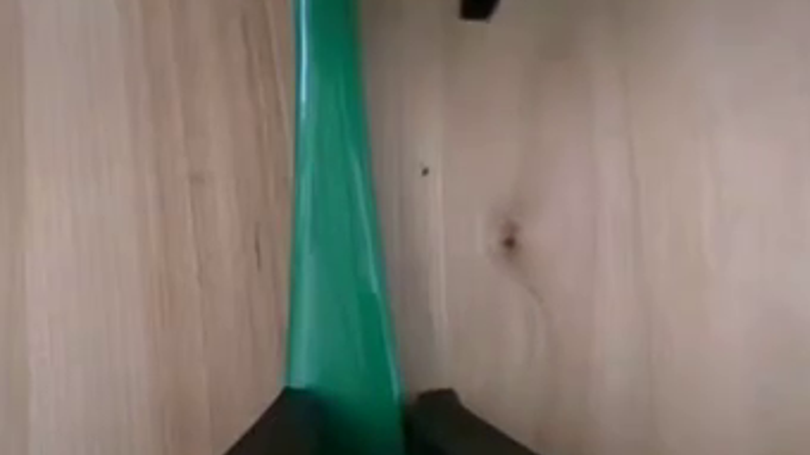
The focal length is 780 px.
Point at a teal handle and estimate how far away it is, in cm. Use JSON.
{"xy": [339, 356], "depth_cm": 9.6}
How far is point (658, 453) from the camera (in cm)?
9.2
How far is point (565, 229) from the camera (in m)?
0.095
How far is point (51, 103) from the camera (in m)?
0.108
